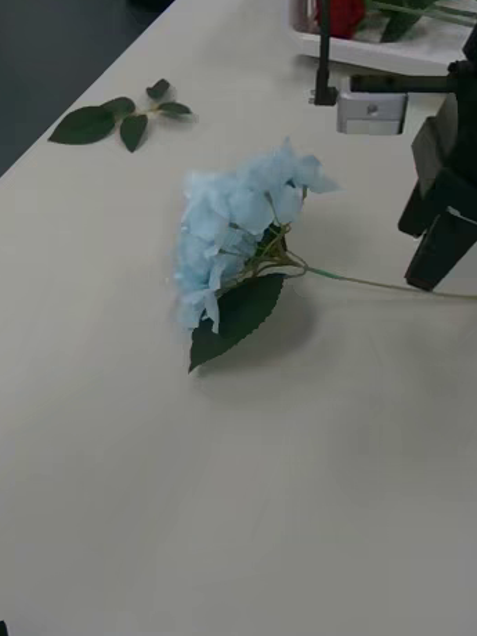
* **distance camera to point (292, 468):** 39.4 centimeters
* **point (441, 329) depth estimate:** 46.1 centimeters
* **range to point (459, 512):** 36.9 centimeters
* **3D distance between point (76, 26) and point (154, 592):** 241.1 centimeters
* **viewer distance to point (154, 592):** 34.8 centimeters
